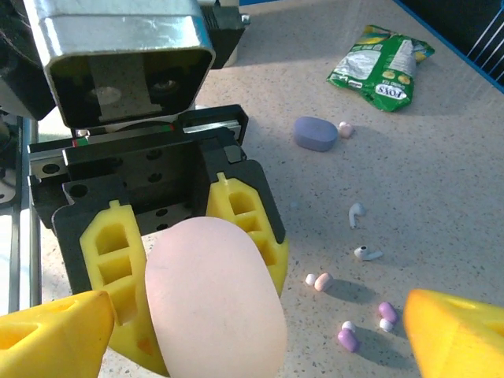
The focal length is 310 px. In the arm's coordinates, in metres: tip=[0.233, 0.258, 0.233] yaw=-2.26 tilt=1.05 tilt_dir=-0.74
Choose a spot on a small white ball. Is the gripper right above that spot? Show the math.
Small white ball: pixel (386, 324)
Going straight down, the gripper lands at: (256, 311)
Offset right in the picture ≈ 0.140 m
Offset up in the picture ≈ 0.035 m (as if seen from straight overhead; perspective puts the point's pixel below the landing spot)
Picture right, in the arm's axes = (cos(yaw), sin(yaw)) = (cos(-2.26), sin(-2.26)) = (-0.636, -0.772)
Picture up, in the arm's axes = (-sin(yaw), cos(yaw)) = (0.772, -0.636)
Move = offset right × picture right + offset up × picture up = 0.140 × (-0.636, -0.772) + 0.035 × (0.772, -0.636) = (-0.062, -0.130) m
Goal = tip + move = (0.233, 0.258) + (-0.062, -0.130) = (0.171, 0.128) m
Distance to move = √((-0.062)² + (-0.130)²) = 0.144 m
Lined up (within 0.02 m)? 0.144 ≥ 0.02, so no
